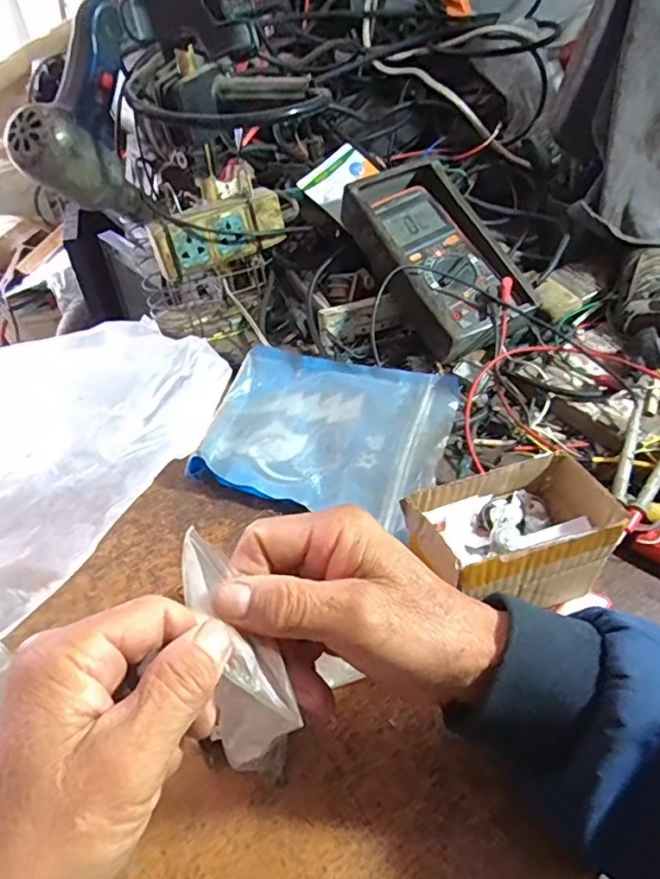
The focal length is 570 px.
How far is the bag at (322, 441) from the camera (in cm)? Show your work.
Endpoints: (222, 401), (438, 463)
Actual size ≈ 18.8 cm
Size in pixels = √((438 - 222)² + (463 - 401)²) = 225 px
Depth = focal length × actual size / size in pixels = 570 × 18.8 / 225 = 47.6 cm
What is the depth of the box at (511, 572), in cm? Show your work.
Endpoints: (405, 525), (628, 525)
Actual size ≈ 14.3 cm
Size in pixels = 628 - 405 = 223 px
Depth = focal length × actual size / size in pixels = 570 × 14.3 / 223 = 36.6 cm
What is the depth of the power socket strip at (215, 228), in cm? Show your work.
Endpoints: (153, 254), (283, 214)
Actual size ≈ 13.6 cm
Size in pixels = √((283 - 153)² + (254 - 214)²) = 136 px
Depth = focal length × actual size / size in pixels = 570 × 13.6 / 136 = 57.0 cm
